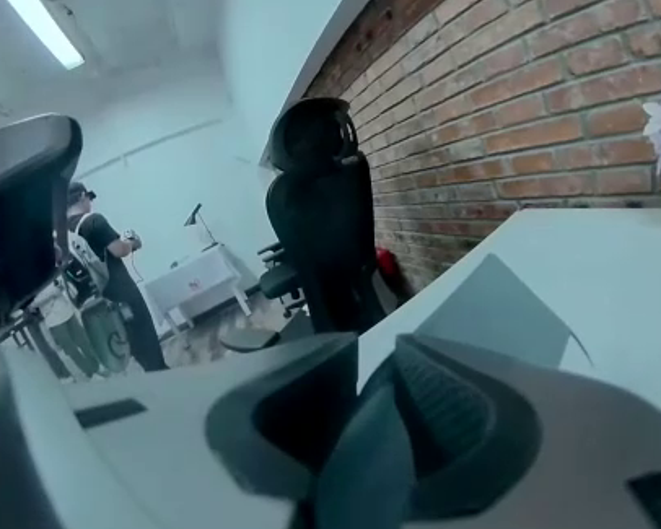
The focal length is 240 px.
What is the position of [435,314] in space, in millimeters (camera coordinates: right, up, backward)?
(137, -72, -311)

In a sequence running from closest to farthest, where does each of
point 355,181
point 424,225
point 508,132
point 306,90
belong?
point 508,132, point 355,181, point 424,225, point 306,90

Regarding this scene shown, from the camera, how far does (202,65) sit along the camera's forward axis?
2.452 m

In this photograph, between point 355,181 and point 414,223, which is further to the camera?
point 414,223

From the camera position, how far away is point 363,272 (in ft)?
2.428

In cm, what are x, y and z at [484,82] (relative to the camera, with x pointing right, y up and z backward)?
(33.9, 40.3, -38.0)

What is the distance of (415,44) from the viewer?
0.467 metres

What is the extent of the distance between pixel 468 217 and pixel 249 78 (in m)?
1.865

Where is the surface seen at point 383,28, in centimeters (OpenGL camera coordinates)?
(13.4, 71.1, -51.7)

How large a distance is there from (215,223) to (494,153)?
292.8 cm

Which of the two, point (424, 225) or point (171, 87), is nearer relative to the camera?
point (424, 225)

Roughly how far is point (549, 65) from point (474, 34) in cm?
19.1

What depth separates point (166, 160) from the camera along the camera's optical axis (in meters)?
2.550

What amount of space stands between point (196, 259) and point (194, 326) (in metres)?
0.923

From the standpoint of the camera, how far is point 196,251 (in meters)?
2.777

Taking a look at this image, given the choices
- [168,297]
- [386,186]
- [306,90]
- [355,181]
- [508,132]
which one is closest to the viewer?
[508,132]

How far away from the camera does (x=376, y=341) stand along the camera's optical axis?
0.322 m

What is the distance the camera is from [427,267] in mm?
978

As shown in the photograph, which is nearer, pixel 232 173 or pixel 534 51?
pixel 534 51

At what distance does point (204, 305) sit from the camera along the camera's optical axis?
2.758m

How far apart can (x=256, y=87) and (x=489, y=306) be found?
75.59 inches

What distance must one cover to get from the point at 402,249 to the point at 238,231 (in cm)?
232.4

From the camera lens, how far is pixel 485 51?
33.1cm
